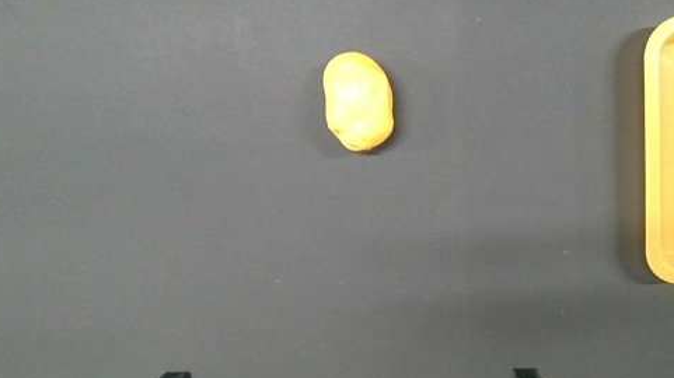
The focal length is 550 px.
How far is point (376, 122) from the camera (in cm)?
51.3
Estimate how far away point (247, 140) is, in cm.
55.8
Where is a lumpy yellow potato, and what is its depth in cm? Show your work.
Position in the image: (353, 81)
Endpoints: (354, 51), (363, 150)
Size in pixels = √((363 − 354)² + (150 − 51)²) = 99 px
Actual size ≈ 9.3 cm
Depth = focal length × actual size ÷ size in pixels = 550 × 9.3 ÷ 99 = 51.7 cm
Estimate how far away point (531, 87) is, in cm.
54.4
